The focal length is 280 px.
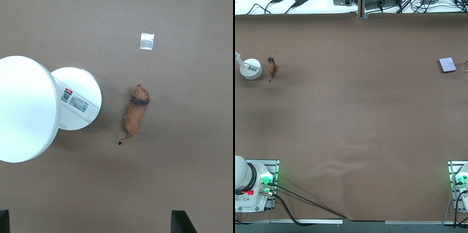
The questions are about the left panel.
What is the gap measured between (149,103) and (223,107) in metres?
0.146

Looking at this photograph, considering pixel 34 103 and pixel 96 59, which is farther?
pixel 96 59

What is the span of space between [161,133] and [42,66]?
0.329 m

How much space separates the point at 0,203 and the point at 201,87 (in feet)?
1.566

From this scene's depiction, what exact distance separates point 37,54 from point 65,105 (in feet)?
0.369

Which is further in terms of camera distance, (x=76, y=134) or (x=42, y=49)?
(x=76, y=134)

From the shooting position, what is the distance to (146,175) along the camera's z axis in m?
0.569

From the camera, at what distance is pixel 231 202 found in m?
0.583

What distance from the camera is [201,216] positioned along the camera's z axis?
58.7cm

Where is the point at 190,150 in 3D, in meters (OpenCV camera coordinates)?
(0.149, 0.069, 0.560)

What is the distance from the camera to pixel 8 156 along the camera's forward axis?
0.970 feet

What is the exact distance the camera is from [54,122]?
10.97 inches

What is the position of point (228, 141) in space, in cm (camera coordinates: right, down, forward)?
(22.5, 5.1, 55.9)

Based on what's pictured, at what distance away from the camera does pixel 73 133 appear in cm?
54.9

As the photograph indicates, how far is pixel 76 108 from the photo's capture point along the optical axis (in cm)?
51.4

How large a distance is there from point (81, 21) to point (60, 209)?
1.267 feet

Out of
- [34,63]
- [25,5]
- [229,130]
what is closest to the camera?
[34,63]

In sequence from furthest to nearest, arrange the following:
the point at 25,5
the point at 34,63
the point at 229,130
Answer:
the point at 229,130, the point at 25,5, the point at 34,63

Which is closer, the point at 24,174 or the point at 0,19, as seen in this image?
the point at 0,19

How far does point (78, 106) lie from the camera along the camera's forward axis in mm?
514

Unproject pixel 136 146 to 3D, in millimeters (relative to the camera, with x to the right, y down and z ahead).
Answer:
(41, 60, 557)

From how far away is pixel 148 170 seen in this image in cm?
56.7

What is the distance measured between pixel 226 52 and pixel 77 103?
11.77 inches
